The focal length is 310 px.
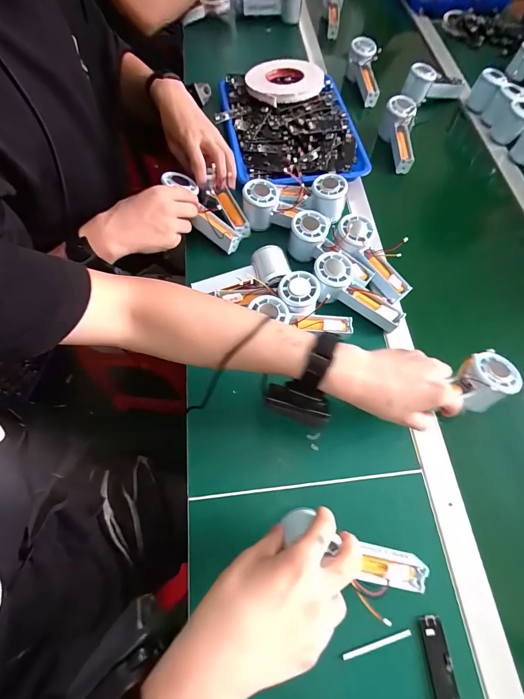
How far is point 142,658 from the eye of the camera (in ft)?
0.660

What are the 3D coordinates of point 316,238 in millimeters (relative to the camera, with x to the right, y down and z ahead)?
(85, -168, 477)

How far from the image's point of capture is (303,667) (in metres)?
0.208

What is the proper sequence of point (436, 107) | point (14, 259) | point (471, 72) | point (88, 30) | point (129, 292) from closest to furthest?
point (14, 259) → point (129, 292) → point (88, 30) → point (436, 107) → point (471, 72)

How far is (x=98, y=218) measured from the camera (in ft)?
1.432

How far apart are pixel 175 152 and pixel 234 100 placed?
10.13 inches

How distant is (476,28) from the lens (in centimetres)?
90.0

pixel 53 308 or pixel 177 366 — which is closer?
pixel 53 308

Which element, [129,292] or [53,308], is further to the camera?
[129,292]

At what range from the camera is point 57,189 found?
0.465m

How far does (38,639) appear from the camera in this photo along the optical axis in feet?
1.010

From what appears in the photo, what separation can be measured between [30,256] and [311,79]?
2.276ft

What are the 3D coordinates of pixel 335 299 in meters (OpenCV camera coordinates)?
(0.116, -0.075, 0.480)

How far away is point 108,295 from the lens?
0.937 feet

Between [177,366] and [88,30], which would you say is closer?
[88,30]

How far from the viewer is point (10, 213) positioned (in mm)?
411

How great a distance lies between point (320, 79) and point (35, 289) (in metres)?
0.735

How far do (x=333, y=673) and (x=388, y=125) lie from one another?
89.8 cm

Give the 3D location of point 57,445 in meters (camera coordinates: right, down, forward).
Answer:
(-0.258, 0.124, 0.398)

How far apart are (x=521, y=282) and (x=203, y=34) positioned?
106.0cm

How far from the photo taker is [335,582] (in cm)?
22.7

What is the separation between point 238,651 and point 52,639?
259 mm

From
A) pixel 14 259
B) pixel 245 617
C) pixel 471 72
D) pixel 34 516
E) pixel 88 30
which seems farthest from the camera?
pixel 471 72
